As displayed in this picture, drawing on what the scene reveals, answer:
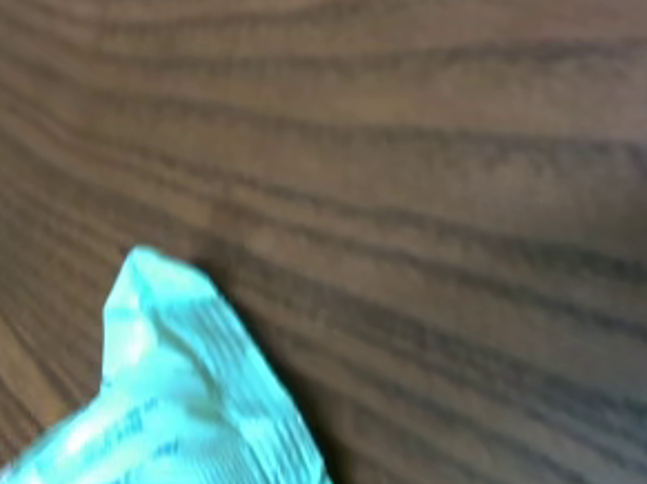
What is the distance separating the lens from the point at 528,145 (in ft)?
0.357

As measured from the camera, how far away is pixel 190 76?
0.151m

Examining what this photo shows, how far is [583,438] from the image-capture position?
0.097 m

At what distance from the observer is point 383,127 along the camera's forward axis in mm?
123

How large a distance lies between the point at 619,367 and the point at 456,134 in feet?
0.137

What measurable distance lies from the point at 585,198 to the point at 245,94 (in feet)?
0.221

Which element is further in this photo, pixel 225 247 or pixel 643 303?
pixel 225 247

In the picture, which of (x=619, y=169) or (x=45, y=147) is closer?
(x=619, y=169)

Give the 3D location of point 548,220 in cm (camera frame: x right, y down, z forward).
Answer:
(3.1, -0.3, 10.5)

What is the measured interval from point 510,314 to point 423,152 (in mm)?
29

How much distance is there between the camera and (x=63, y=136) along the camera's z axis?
172 mm

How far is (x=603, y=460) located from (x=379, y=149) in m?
0.058

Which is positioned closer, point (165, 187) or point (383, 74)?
point (383, 74)

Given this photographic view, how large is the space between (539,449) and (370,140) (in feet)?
0.181

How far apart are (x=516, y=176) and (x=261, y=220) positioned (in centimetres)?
4.7

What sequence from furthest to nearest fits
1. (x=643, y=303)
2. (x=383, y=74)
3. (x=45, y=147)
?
(x=45, y=147) > (x=383, y=74) > (x=643, y=303)

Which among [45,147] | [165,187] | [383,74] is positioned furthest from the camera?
[45,147]

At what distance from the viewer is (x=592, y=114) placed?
10.5 centimetres

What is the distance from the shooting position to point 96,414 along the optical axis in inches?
4.23

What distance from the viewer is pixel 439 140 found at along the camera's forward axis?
0.117m

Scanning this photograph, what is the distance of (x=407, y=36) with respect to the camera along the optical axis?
4.85 inches

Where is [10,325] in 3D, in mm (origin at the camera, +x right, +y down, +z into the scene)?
(-79, 21, 172)

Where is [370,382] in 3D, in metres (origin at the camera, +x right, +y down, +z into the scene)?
(0.007, 0.023, 0.115)
